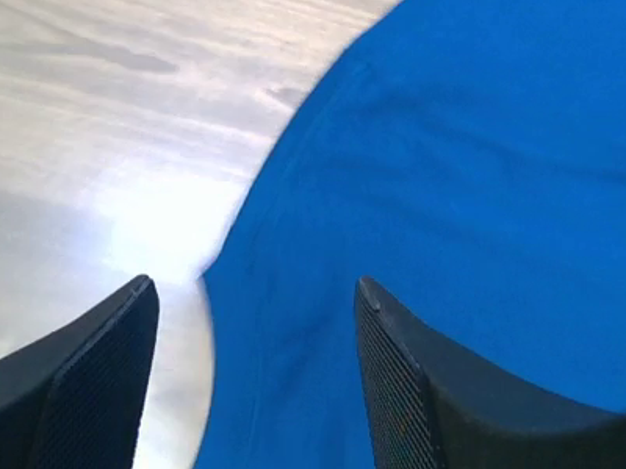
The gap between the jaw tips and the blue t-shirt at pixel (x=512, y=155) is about 9in.
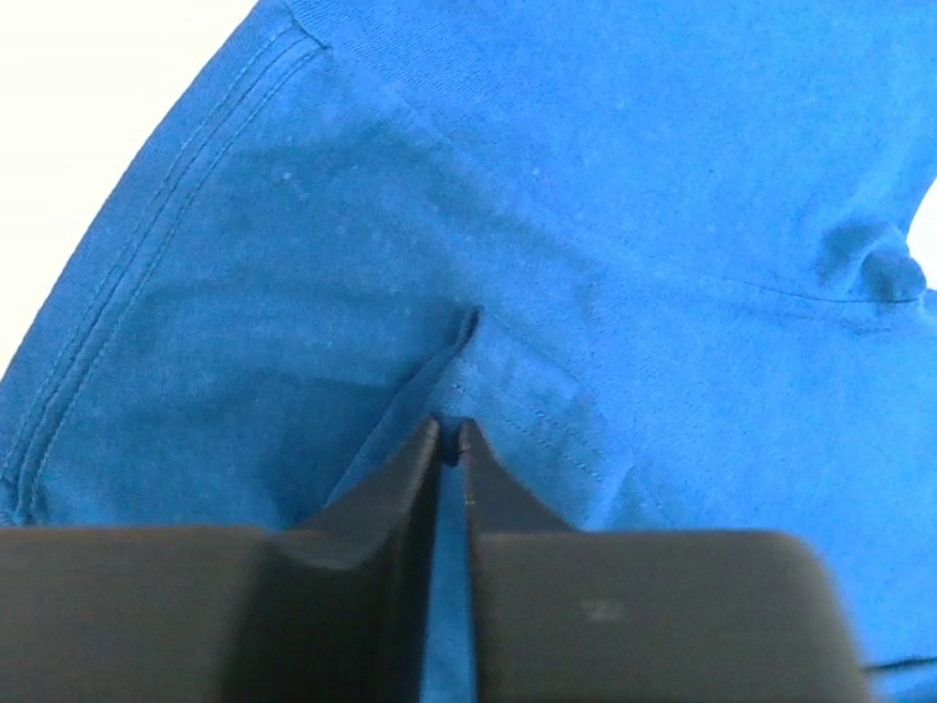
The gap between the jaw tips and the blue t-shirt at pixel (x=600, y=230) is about 3in.
